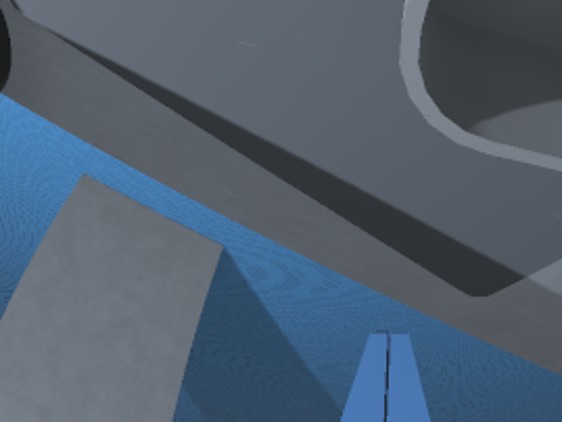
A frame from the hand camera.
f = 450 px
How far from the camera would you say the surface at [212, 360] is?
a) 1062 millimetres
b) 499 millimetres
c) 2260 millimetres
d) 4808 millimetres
c
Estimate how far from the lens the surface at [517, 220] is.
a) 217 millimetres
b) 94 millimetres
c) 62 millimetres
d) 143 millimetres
a
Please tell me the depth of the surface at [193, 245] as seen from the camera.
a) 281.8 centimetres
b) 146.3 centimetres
b
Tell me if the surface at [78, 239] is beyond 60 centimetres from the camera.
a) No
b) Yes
b
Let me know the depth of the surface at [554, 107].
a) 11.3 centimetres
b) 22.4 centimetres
a
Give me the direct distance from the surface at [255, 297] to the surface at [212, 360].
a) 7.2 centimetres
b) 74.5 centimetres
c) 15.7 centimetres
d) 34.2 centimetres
b
